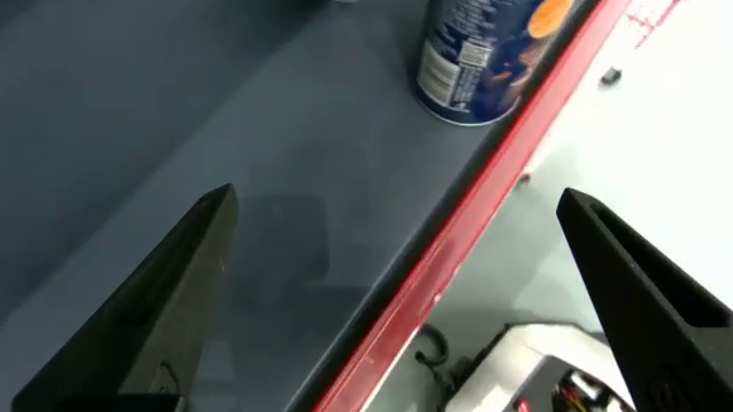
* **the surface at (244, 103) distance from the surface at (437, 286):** 15 cm
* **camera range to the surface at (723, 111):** 137 cm
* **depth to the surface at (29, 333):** 20 cm
